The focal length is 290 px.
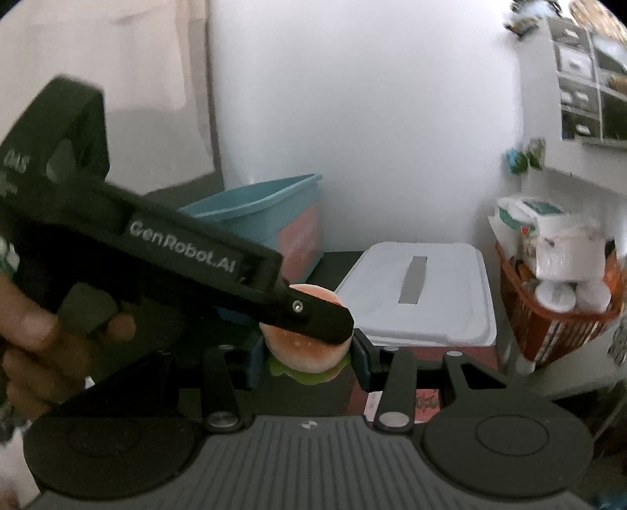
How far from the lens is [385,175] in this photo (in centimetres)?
49.1

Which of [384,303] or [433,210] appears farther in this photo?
[433,210]

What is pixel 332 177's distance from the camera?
20.71 inches

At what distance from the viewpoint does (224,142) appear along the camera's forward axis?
1.877 feet

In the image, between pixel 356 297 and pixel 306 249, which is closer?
pixel 356 297

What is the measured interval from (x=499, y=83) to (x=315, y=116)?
0.348 m

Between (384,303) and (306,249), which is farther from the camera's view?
(306,249)

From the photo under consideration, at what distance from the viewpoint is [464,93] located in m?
0.379

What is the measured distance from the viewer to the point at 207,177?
53.8 centimetres

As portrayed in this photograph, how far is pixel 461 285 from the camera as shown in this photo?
1.063ft

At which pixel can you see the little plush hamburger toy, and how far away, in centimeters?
[304, 353], 10.9 centimeters

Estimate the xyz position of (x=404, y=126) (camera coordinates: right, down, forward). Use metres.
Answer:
(0.164, -0.241, 0.443)

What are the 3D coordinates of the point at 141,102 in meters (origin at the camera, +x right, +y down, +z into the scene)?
(-0.280, -0.272, 0.370)

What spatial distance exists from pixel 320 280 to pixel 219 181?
0.315m

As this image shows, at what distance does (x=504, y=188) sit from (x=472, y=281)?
22.3 cm

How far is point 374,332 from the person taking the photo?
11.04 inches

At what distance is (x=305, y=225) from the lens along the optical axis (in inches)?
16.92

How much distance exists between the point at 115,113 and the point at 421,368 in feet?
1.599
